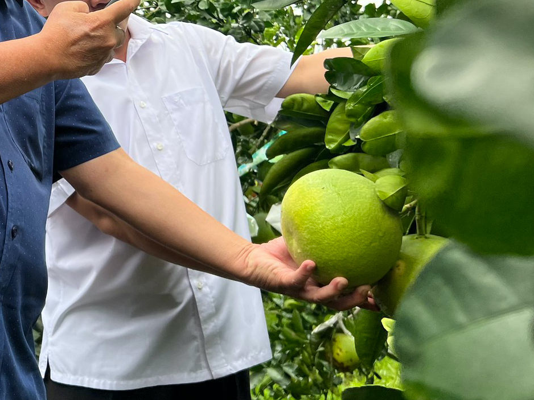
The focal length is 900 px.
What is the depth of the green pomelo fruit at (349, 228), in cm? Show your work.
Edge pixels: (281, 229), (402, 229)
True size ≈ 11.1 cm
Size in pixels = 402 − 281 = 121 px
Depth = focal length × true size ÷ size in pixels = 900 × 11.1 ÷ 121 = 82.6 cm
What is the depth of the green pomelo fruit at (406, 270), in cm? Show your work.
Edge pixels: (437, 235), (381, 310)
True size ≈ 8.4 cm
Size in pixels = √((437 − 381)² + (310 − 235)²) = 94 px
Depth = focal length × true size ÷ size in pixels = 900 × 8.4 ÷ 94 = 80.4 cm
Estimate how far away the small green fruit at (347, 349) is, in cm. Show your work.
Edge pixels: (339, 332), (349, 370)
True size ≈ 11.7 cm
Size in pixels = √((349 − 339)² + (370 − 332)²) = 39 px
Depth = focal length × true size ÷ size in pixels = 900 × 11.7 ÷ 39 = 270.0 cm
